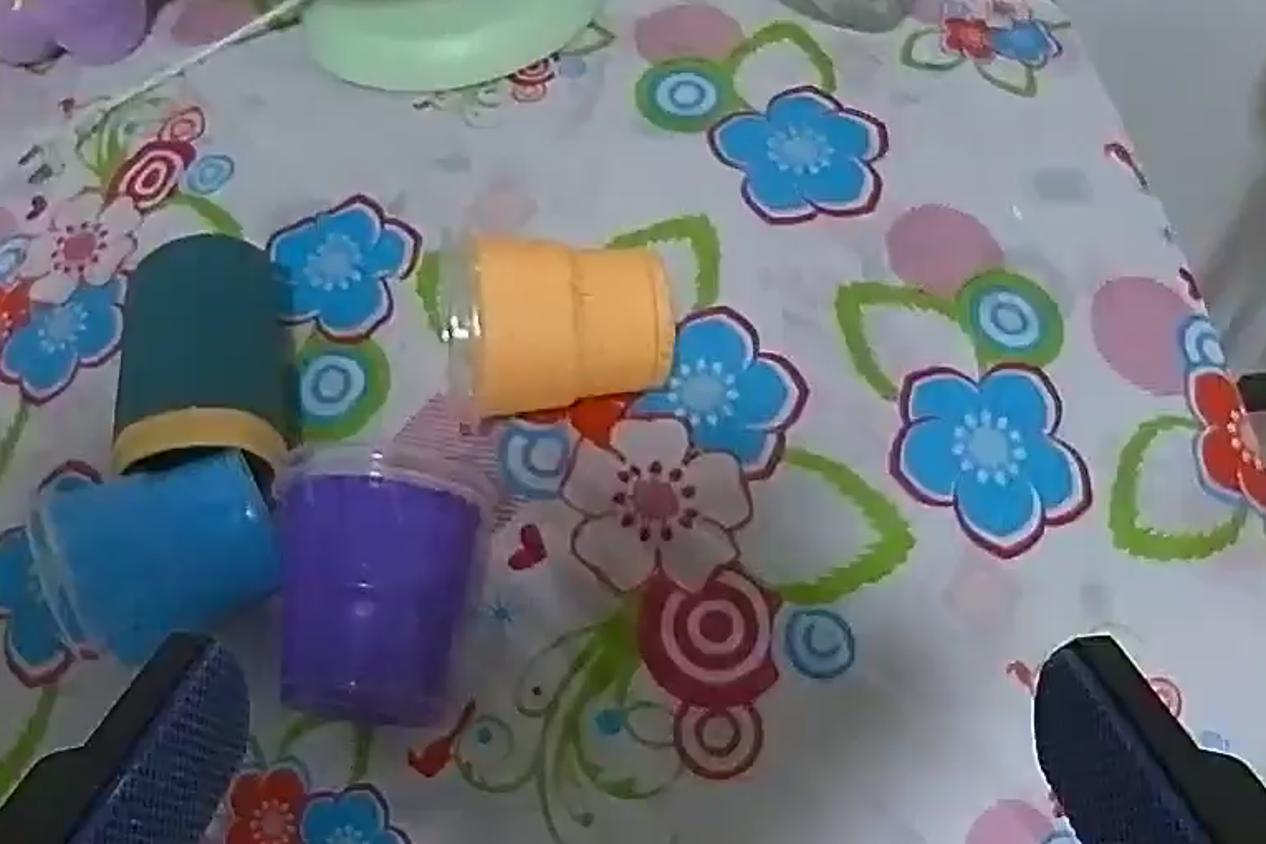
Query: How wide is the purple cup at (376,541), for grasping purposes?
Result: 2.5 in
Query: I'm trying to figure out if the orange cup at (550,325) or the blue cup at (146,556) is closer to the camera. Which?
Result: the blue cup
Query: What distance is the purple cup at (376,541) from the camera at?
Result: 11.7 in
